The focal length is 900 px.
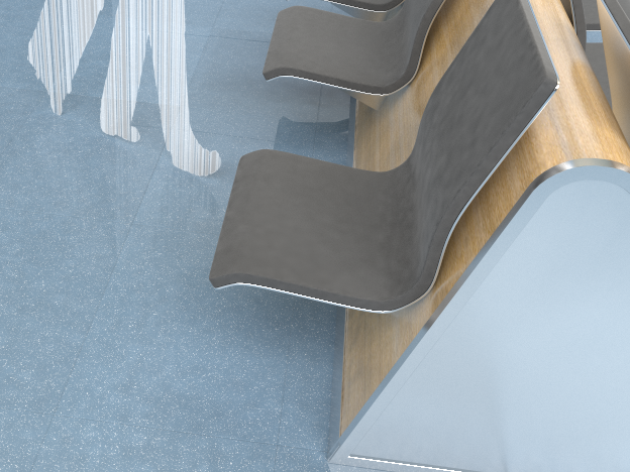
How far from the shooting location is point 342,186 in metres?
2.10

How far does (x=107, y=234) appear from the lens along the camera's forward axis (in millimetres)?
2502

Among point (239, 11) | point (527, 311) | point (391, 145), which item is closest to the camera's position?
point (527, 311)

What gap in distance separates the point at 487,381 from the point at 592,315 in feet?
0.80

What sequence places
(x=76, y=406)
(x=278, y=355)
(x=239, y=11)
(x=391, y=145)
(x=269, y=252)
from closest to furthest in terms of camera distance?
(x=269, y=252) → (x=76, y=406) → (x=278, y=355) → (x=391, y=145) → (x=239, y=11)

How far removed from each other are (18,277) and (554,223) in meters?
1.41

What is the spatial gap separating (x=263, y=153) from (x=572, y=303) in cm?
83

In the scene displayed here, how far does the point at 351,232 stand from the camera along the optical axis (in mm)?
1959

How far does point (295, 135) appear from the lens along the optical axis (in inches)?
121

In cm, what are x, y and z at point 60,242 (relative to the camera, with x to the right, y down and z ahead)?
(-71, 2, 245)

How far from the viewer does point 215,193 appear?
8.95 ft

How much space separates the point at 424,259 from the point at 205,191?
115 cm

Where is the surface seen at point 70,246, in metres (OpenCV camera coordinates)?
(-0.68, 0.03, 2.44)

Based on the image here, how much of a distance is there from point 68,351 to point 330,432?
65 centimetres

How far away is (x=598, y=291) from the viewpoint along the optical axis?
5.37 ft

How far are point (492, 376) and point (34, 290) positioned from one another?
118 cm

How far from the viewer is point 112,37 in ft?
8.89

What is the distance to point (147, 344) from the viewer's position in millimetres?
2166

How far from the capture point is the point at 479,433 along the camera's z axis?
1862mm

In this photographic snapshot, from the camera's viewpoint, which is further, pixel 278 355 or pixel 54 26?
pixel 54 26

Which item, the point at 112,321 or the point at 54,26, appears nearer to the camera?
the point at 112,321

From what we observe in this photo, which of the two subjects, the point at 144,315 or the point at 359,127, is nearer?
the point at 144,315

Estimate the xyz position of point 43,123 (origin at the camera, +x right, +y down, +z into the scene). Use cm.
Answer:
(-92, -38, 297)
